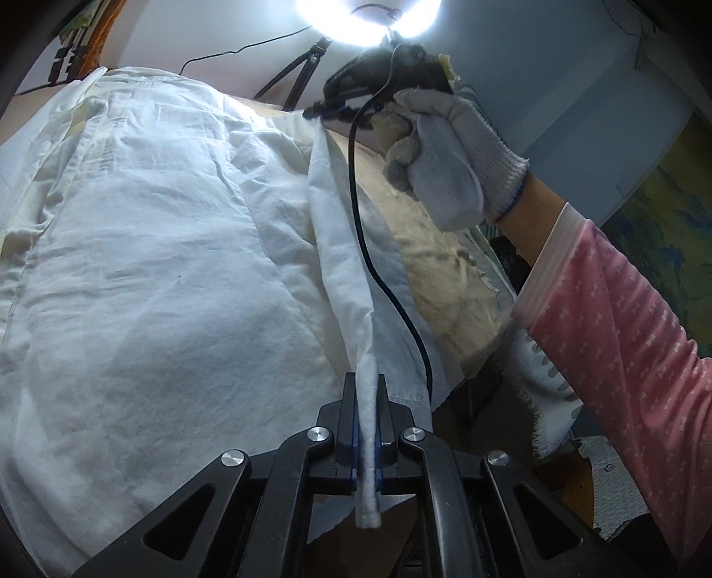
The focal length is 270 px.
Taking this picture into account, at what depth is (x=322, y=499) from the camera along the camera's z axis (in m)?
0.099

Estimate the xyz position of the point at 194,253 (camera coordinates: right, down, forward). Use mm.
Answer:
(-87, -28, 121)

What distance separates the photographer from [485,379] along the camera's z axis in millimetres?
880

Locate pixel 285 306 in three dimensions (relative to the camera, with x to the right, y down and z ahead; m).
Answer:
(-0.040, 0.000, 0.141)

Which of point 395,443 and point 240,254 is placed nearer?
point 395,443

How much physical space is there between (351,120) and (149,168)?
0.211m

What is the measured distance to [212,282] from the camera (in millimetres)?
119

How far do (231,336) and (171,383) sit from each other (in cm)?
3.6

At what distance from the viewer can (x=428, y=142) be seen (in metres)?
0.173

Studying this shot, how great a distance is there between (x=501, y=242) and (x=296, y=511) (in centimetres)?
87.7

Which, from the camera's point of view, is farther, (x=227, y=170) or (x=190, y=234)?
(x=227, y=170)

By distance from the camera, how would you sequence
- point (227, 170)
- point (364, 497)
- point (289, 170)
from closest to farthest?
point (364, 497) → point (227, 170) → point (289, 170)

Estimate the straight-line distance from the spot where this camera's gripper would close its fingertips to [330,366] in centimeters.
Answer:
1.8

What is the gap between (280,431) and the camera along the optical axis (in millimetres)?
102

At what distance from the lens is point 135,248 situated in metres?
0.098

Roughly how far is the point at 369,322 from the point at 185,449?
105 mm

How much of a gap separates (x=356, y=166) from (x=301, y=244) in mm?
313

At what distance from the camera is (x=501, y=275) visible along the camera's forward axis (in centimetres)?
64.2

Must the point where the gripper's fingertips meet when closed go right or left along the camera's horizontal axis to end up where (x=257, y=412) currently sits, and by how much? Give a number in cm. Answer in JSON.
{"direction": "left", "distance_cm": 4.2}

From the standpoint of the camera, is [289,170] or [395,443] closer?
[395,443]

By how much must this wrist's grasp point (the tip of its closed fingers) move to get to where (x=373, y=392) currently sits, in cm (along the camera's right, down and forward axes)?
(0.6, 0.0, -2.5)

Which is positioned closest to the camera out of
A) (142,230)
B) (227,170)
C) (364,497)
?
(364,497)

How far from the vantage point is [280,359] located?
122mm

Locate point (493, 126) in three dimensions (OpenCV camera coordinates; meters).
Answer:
(0.544, -0.735, 0.828)

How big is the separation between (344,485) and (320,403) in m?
0.060

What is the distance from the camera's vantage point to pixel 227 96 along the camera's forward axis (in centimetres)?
27.9

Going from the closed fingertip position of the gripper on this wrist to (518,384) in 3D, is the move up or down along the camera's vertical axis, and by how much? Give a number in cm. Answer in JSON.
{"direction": "down", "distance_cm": 17.7}
